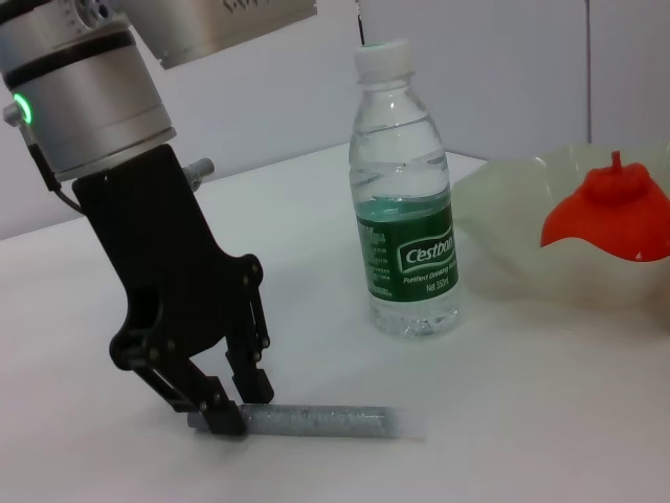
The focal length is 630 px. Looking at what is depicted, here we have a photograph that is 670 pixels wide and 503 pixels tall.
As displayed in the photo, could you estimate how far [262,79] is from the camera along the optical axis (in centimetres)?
86.2

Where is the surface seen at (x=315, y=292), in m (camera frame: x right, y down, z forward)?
(-0.021, 0.031, 0.500)

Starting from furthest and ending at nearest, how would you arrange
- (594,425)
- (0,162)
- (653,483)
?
(0,162), (594,425), (653,483)

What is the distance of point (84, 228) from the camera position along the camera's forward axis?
0.754 m

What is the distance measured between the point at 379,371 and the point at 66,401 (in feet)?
0.671

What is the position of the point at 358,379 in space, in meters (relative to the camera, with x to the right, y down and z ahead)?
(0.010, 0.076, 0.382)

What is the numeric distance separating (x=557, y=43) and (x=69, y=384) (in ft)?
1.658

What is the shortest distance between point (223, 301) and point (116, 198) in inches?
2.78

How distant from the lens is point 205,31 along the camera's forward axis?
260 mm

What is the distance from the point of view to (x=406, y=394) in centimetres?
36.1

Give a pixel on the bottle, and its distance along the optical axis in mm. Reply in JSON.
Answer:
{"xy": [409, 210], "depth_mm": 371}

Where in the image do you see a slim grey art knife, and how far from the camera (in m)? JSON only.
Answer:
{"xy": [314, 421], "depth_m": 0.348}

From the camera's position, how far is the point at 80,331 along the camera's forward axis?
0.505m

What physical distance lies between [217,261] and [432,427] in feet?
0.462

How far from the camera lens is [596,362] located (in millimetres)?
361

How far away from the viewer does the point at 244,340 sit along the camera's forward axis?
0.342 m

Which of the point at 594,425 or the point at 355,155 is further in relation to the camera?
the point at 355,155

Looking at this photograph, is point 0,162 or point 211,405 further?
point 0,162

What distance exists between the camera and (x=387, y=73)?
0.350m
